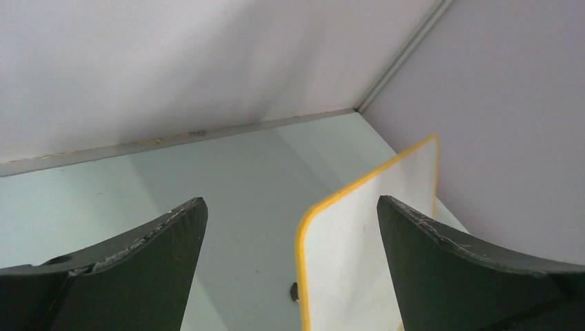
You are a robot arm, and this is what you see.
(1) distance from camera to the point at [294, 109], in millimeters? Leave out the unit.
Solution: 731
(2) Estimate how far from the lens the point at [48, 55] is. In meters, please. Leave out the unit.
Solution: 0.309
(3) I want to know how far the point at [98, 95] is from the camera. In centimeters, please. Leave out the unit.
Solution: 37.8
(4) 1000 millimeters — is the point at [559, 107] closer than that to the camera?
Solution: yes
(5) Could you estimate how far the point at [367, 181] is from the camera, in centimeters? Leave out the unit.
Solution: 29.2
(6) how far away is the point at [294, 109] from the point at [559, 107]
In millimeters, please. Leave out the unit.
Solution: 583
